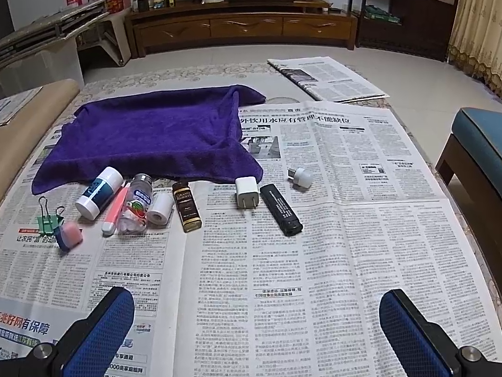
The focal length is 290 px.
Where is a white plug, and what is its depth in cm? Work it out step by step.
Location: (247, 189)
Edge pixels: (246, 176), (248, 208)
Apparent size = sqrt((248 - 246)**2 + (208 - 176)**2) = 32 px
True size ~ 4.1 cm
Depth = focal length * true size / apparent size = 290 * 4.1 / 32 = 37.2 cm
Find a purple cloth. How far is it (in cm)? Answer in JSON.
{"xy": [184, 134], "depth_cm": 47.5}
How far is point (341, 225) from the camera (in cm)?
35.0
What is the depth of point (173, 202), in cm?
36.2
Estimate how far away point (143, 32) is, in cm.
184.1
